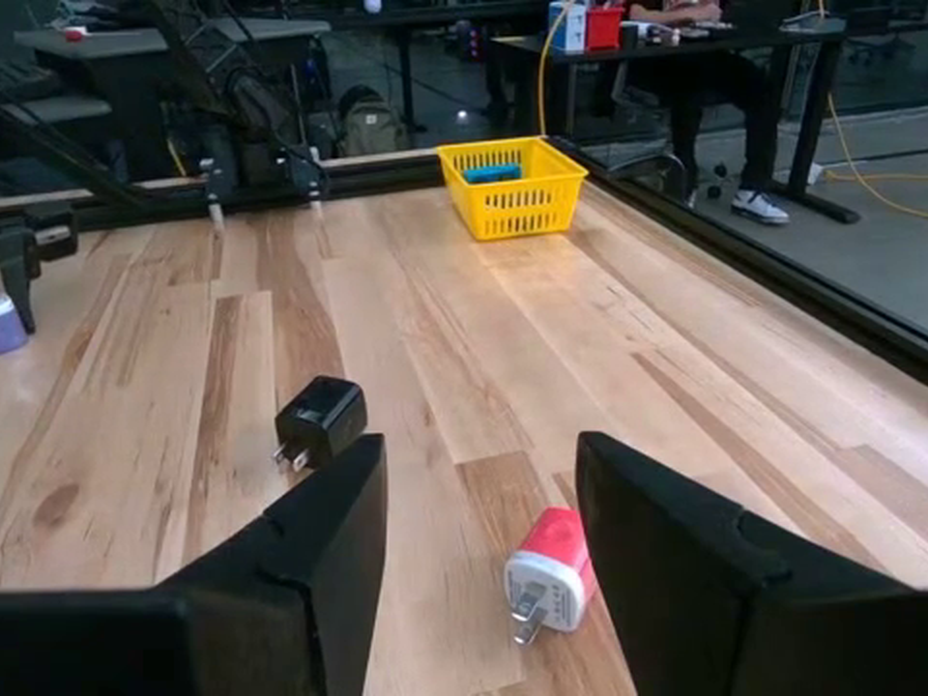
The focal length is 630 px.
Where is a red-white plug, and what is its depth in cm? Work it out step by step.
Position in the image: (548, 573)
Edge pixels: (535, 522), (560, 631)
Span in the image = sqrt((560 - 535)**2 + (631 - 522)**2) = 112 px
Actual span ~ 4.0 cm
Depth = focal length * actual span / span in the image = 630 * 4.0 / 112 = 22.5 cm
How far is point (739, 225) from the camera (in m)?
3.381
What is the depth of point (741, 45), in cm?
297.9
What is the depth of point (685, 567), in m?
0.070
